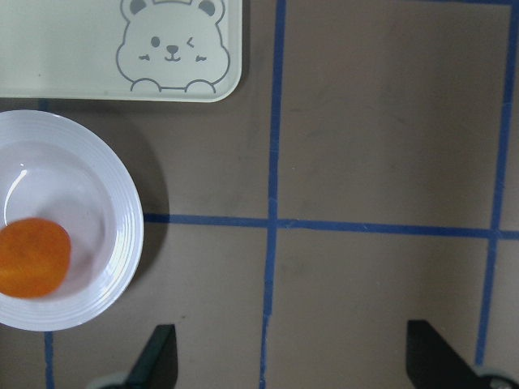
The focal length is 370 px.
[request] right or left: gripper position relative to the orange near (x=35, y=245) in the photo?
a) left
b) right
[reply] b)
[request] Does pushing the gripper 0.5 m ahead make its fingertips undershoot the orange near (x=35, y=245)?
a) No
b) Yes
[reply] a)
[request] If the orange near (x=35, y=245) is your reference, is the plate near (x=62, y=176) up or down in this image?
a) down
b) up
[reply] b)
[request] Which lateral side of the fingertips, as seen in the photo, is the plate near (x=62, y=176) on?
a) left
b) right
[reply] a)
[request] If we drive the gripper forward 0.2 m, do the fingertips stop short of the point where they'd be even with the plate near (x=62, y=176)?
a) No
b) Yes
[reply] b)
